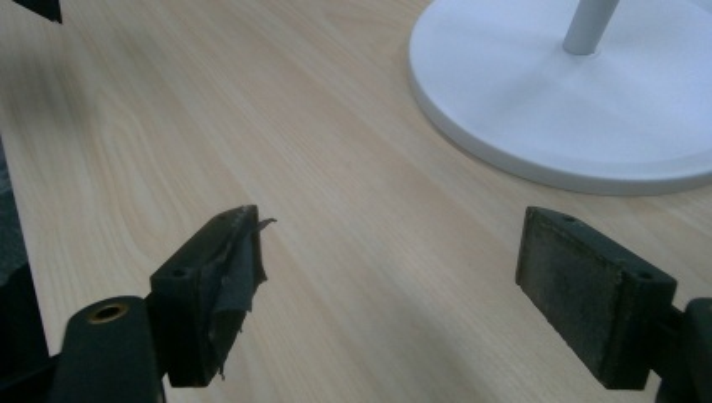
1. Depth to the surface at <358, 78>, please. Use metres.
0.242 m, roughly.
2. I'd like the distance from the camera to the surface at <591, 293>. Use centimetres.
Around 7.5 cm.
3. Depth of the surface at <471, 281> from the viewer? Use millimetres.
Looks like 160 mm.
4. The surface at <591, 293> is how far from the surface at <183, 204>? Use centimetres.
My estimate is 18.9 cm.
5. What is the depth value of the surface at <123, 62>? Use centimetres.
About 28.0 cm.
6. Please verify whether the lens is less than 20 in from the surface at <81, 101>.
yep
